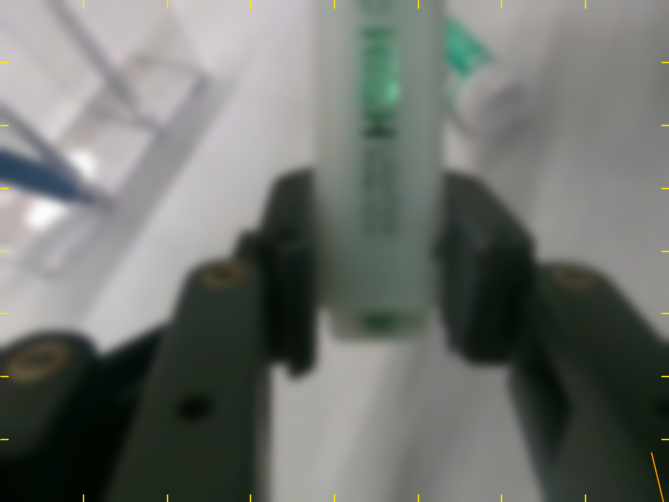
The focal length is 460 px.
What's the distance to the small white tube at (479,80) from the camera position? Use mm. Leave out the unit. 164
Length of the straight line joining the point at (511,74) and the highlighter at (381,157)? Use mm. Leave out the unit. 100
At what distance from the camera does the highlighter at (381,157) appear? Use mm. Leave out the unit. 93
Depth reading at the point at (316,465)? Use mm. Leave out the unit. 140
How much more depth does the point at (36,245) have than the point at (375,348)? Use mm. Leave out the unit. 32
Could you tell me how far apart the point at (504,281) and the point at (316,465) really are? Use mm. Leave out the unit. 92
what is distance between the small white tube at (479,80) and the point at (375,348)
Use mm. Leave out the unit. 103
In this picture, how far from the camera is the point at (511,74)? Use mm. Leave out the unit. 163
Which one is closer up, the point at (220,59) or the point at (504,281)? point at (504,281)
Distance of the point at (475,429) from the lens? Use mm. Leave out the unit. 135
